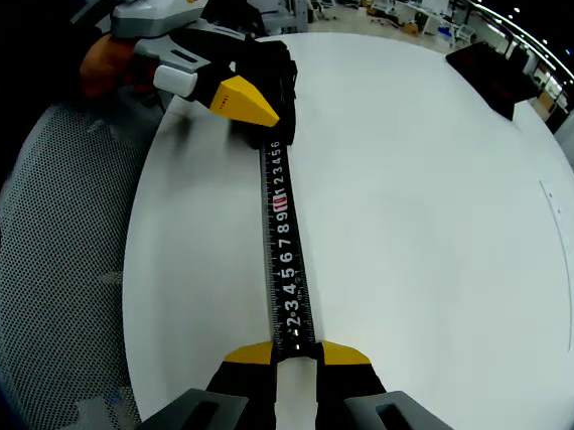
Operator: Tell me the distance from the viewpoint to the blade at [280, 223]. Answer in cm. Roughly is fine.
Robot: 13 cm.
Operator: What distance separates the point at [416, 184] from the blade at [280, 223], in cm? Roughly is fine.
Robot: 12 cm.
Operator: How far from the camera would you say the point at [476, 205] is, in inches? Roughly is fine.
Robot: 6 in.
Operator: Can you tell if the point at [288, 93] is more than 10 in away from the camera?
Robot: No.
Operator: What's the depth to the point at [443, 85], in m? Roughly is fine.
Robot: 0.23 m.
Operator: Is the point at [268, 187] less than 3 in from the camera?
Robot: No.
